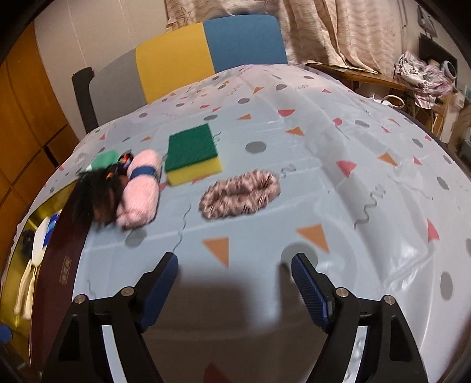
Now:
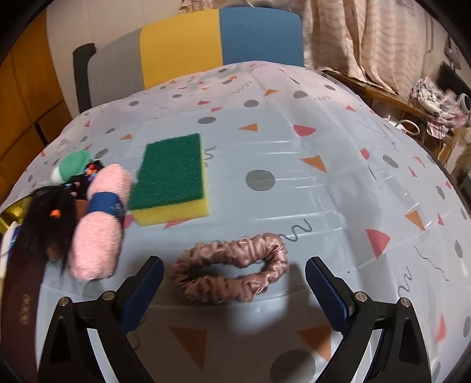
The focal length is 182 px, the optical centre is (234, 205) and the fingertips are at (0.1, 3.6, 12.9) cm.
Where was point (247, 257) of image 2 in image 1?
[251, 184]
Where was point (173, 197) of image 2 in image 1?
[196, 158]
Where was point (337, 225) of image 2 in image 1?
[315, 165]
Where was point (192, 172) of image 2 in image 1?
[207, 144]
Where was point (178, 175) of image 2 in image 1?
[197, 147]
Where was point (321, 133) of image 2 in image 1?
[298, 110]
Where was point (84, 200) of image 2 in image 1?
[125, 176]
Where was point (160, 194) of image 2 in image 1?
[187, 158]
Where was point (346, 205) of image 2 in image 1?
[320, 151]
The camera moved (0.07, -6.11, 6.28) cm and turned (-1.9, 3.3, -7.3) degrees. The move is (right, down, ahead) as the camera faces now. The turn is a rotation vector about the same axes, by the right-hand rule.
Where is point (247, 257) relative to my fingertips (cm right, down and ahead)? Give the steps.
In image 1: (251, 184)
Lens distortion: small
Without the rotation = (251, 184) rotated by (1.9, -3.3, 7.3) degrees = (243, 180)
Parallax in y = 180 - 257 = -77 px
Pixels from centre = 180 - 205 = -25 px
Depth = (focal length × move down - pixels from centre × move ahead) / parallax = (182 × (-6.11) - (-25) × 6.28) / (-77) = (-1112.02 - (-157)) / (-77) = -955.02 / (-77) = 12.4 cm
Right of the camera ≈ 1.0 cm
Down from the camera ≈ 3.7 cm
From the fingertips = (right, down, depth) - fingertips = (1.0, 3.7, 12.4) - (0.1, 3.6, 12.9) = (0.9, 0.1, -0.5) cm
Would closing now pinch that exact spot? yes
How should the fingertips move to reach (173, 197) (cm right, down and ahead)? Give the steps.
In image 1: (196, 158)
Lens distortion: small
Without the rotation = (196, 158) rotated by (1.9, -3.3, 7.3) degrees = (191, 146)
Parallax in y = 146 - 197 = -51 px
Pixels from centre = 146 - 205 = -59 px
Depth = (focal length × move down - pixels from centre × move ahead) / parallax = (182 × (-6.11) - (-59) × 6.28) / (-51) = (-1112.02 - (-370.52)) / (-51) = -741.5 / (-51) = 14.5 cm
Right of the camera ≈ -5.1 cm
Down from the camera ≈ -0.6 cm
From the fingertips = (right, down, depth) - fingertips = (-5.1, -0.6, 14.5) - (0.1, 3.6, 12.9) = (-5.2, -4.2, 1.6) cm
Would closing now pinch that exact spot? no
